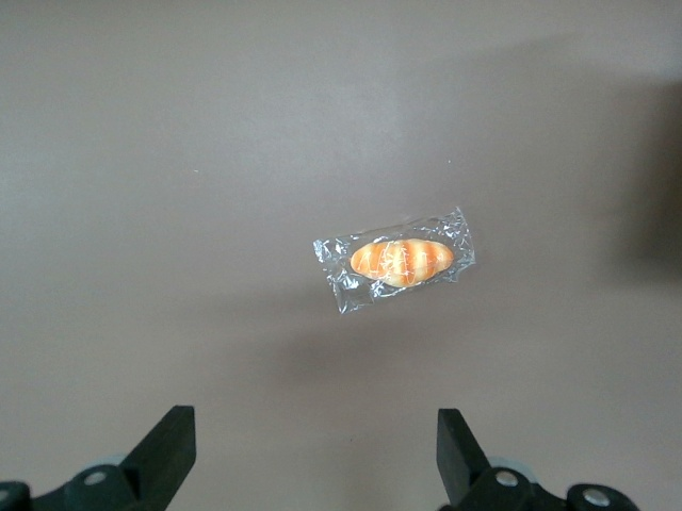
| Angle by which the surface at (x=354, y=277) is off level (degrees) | 9 |
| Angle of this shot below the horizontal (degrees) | 83 |
